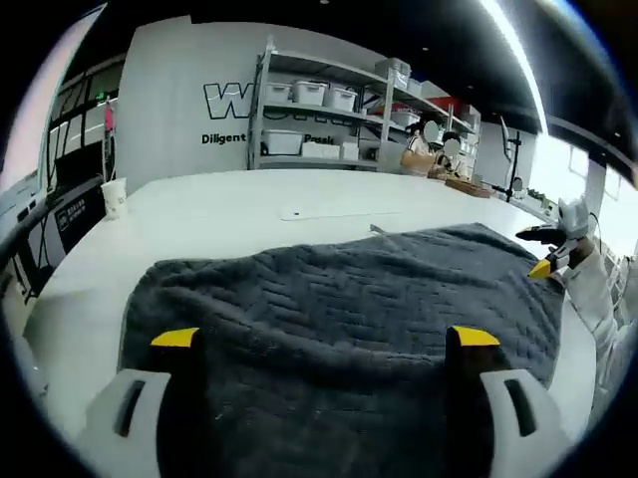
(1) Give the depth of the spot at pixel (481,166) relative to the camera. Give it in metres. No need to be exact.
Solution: 4.17 metres
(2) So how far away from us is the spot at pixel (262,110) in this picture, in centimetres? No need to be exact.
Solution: 161 centimetres
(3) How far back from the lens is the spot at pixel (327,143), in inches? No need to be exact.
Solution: 107 inches
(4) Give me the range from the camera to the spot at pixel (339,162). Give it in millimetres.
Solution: 2369 millimetres
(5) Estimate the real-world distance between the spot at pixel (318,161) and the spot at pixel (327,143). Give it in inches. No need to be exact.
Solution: 26 inches
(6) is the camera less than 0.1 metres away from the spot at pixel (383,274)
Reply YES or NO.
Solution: NO
